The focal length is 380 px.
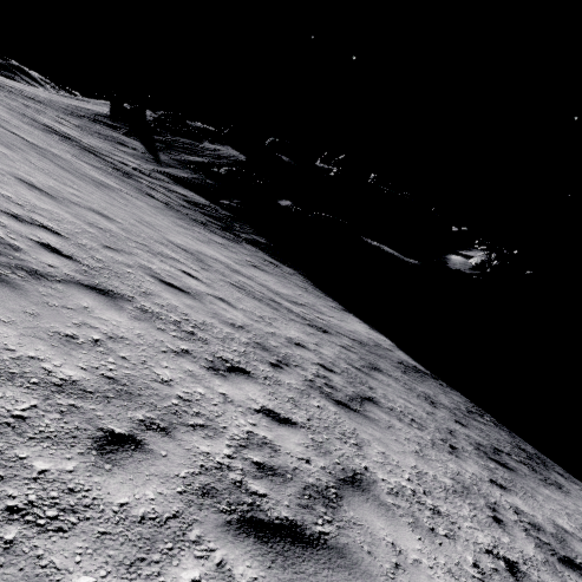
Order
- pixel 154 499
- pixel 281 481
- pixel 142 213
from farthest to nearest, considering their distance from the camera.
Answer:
1. pixel 142 213
2. pixel 281 481
3. pixel 154 499

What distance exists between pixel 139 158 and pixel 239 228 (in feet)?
39.3

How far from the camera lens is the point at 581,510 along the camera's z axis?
33.2ft

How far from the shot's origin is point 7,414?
2.18m

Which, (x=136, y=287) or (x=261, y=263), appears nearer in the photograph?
(x=136, y=287)

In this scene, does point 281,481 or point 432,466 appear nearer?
point 281,481

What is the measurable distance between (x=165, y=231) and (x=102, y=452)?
483 inches

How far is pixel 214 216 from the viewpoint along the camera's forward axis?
947 inches

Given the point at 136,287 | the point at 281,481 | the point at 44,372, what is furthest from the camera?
the point at 136,287

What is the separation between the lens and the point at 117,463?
7.72 feet

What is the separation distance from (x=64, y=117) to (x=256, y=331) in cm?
3273

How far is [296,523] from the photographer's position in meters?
2.88

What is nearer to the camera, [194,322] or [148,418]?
[148,418]

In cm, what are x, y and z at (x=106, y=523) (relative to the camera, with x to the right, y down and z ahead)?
(-102, 129, 190)

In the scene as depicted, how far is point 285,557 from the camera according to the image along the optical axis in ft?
8.06

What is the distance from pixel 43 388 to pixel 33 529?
1.20m

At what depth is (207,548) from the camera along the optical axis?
2.15 meters

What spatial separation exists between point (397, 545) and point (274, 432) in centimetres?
159

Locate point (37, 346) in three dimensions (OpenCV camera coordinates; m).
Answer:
(-2.18, 0.48, 3.02)

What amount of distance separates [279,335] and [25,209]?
5.67m

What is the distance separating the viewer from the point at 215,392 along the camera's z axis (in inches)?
167

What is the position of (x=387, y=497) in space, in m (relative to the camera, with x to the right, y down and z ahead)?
(1.11, 2.41, 4.30)

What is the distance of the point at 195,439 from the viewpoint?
3133 millimetres
